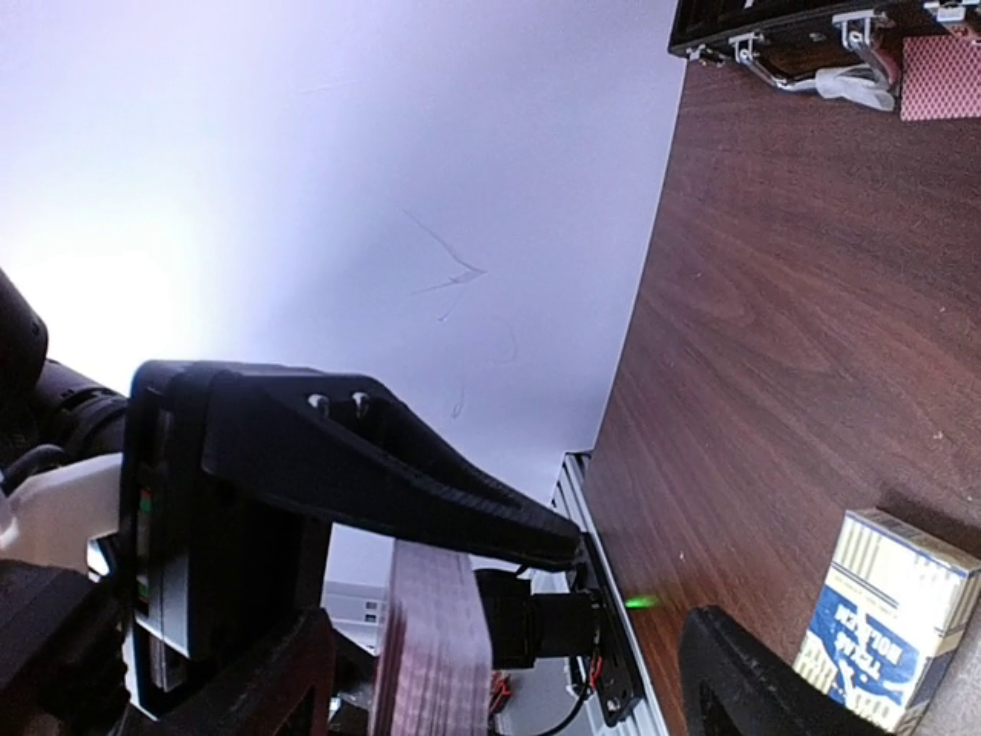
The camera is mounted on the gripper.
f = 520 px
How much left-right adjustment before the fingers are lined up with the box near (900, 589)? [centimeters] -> Approximately 14.6 centimeters right.
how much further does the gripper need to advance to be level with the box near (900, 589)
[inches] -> About 1.3 inches, forward only.
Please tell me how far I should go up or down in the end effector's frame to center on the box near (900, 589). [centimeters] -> It's 4.4 centimeters down in the gripper's frame.
